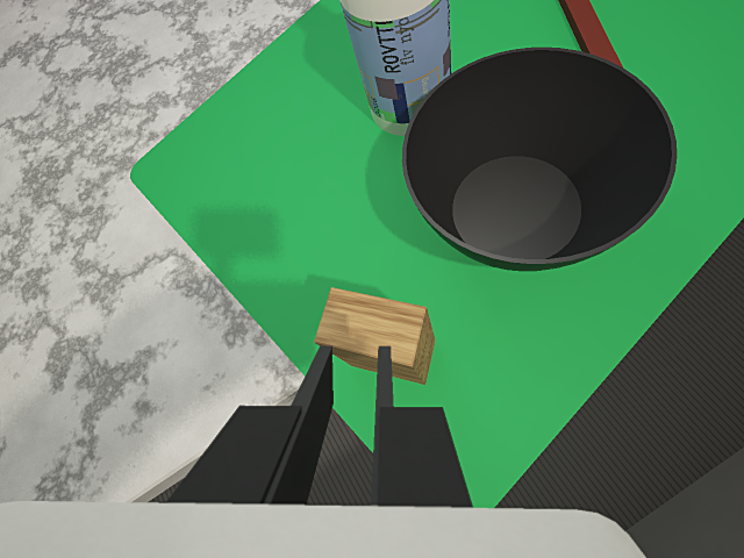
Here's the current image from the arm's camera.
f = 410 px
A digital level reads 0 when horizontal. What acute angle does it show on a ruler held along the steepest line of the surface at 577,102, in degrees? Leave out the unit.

71

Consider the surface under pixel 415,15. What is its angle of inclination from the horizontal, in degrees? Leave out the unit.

89

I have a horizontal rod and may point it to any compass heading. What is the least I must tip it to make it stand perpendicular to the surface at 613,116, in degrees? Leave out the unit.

18

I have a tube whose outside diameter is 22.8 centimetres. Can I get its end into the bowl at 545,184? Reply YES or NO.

NO

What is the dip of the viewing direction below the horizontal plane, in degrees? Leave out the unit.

67

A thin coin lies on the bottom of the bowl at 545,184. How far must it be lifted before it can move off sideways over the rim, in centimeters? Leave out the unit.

7.0

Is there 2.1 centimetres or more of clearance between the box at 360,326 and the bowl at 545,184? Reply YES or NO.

YES

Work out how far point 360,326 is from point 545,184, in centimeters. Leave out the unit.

18.2

